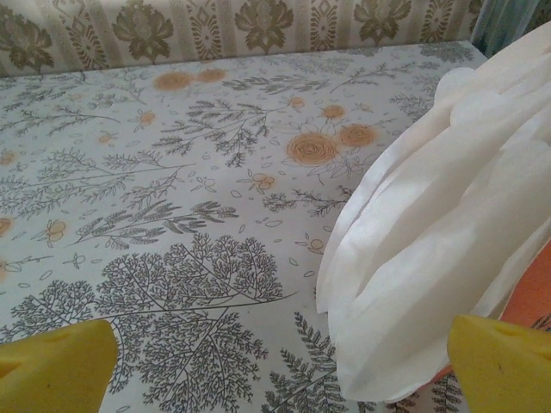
Q1. Find the depth of point <49, 259>. In centimeters, please. Roughly is fine.
A1. 21

Q2. Say which is nearer to the lens: the filters at pixel <448, 232> or point <233, 375>.
A2. filters at pixel <448, 232>

Q3. please estimate depth for point <145, 224>
In centimeters, please. Roughly is fine.
A3. 23

Q4. How far off is the filters at pixel <448, 232> from point <233, 375> (centimeters)? Roughly is fine.
A4. 12

Q5. depth of point <270, 88>
In centimeters, please. Roughly is fine.
A5. 34

Q6. Compare the depth of point <509, 188> and point <378, 100>. Which is farther?
A6. point <378, 100>

Q7. How much distance lies between point <270, 88> and point <509, 188>, point to point (centimeters)? Roughly is fine.
A7. 27

